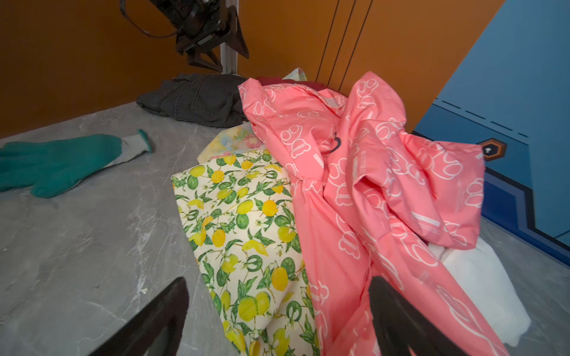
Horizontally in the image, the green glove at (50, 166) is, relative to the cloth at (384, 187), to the left.
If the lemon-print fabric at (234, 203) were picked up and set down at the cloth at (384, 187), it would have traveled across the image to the right.
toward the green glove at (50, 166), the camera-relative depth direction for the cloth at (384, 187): farther
